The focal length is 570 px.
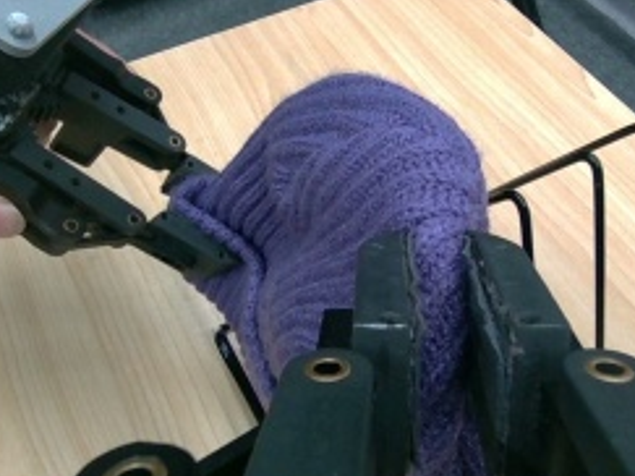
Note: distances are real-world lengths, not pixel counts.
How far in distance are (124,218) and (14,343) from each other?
0.180m

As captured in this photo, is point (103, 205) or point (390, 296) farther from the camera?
point (103, 205)

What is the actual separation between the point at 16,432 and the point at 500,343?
0.317 metres

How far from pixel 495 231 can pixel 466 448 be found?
11.64 inches

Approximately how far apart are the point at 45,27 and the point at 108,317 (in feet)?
0.749

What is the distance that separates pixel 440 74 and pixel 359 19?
94 millimetres

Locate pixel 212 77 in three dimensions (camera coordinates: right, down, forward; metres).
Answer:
(-0.080, -0.127, 0.463)

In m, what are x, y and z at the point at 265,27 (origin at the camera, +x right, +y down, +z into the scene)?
(-0.042, -0.179, 0.492)

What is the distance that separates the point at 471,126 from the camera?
1.378ft

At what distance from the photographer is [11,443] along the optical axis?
0.317 meters

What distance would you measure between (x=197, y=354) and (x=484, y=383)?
0.274 meters

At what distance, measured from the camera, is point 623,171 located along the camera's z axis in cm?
38.9

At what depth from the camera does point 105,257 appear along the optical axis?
1.235 feet

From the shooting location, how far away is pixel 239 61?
0.471 m

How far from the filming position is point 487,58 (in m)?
0.459

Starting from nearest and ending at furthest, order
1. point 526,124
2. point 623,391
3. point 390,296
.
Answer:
1. point 623,391
2. point 390,296
3. point 526,124

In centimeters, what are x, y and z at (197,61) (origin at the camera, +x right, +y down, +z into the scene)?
(-9.5, -14.2, 47.4)

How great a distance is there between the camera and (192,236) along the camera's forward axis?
9.12 inches

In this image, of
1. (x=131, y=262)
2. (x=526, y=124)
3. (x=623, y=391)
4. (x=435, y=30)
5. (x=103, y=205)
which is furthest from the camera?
(x=435, y=30)

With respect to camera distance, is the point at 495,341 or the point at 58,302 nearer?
the point at 495,341

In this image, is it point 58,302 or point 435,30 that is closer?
point 58,302

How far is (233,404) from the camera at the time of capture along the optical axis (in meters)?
0.319

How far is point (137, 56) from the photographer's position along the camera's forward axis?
1.431 meters
